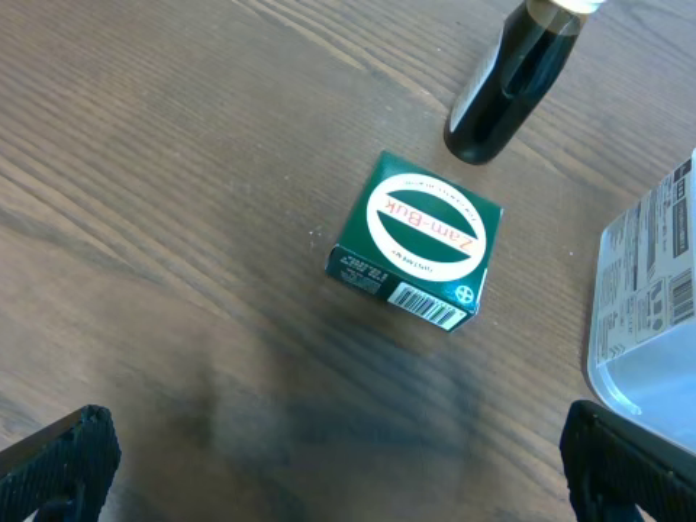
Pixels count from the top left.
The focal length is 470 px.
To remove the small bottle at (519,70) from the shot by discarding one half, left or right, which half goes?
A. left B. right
B.

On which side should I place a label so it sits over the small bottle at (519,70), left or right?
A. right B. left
A.

